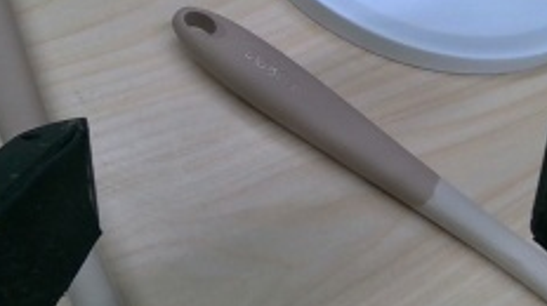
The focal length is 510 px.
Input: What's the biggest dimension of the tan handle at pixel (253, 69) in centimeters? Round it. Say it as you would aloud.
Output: Twelve centimetres
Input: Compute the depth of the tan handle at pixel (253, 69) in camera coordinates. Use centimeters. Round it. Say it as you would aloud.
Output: Nineteen centimetres
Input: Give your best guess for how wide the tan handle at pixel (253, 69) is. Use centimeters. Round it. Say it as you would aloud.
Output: Two centimetres
